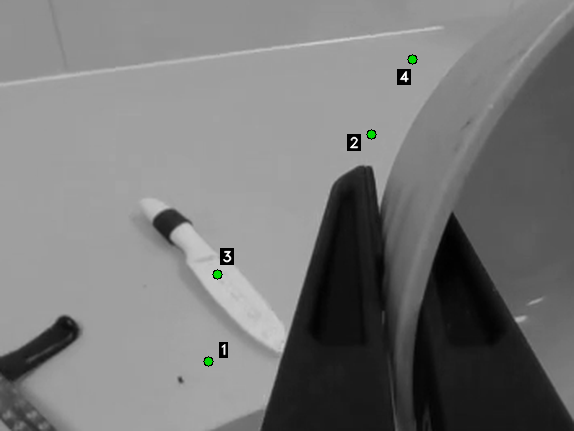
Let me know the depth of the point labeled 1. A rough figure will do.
0.34 m
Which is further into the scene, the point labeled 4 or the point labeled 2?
the point labeled 4
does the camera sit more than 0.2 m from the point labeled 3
yes
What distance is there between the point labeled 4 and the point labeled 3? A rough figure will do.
0.58 m
